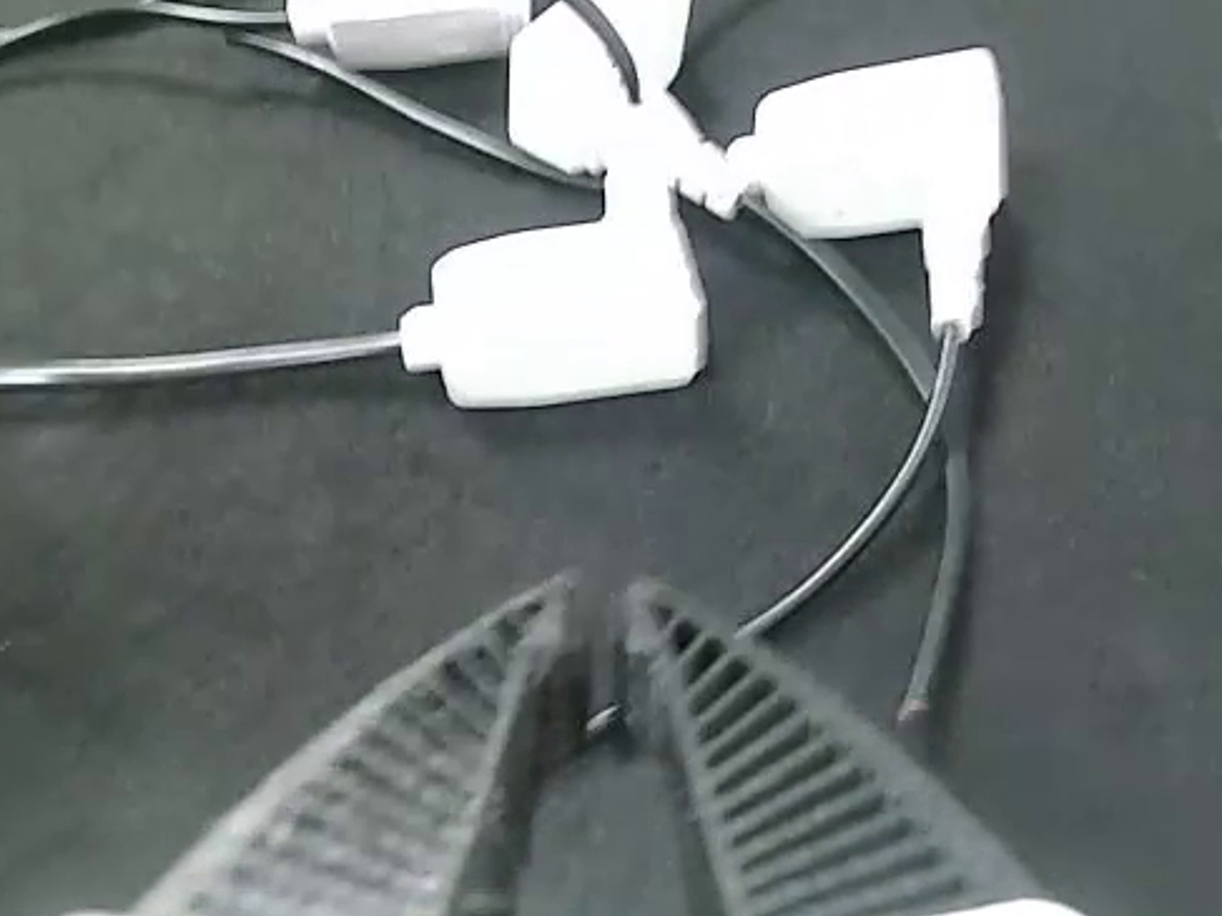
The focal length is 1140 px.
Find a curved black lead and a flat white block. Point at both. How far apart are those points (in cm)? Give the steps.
Curved black lead: at (892, 483), depth ~ 19.8 cm
Flat white block: at (563, 317), depth ~ 20.5 cm
Offset in the image plane ~ 6.5 cm
Depth offset = 20.5 - 19.8 = 0.7 cm
Distance = sqrt(offset in the image plane**2 + depth offset**2) = sqrt(6.5**2 + 0.7**2) = 6.5 cm
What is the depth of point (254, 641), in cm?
19.0
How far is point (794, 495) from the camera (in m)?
0.20
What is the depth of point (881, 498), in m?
0.20
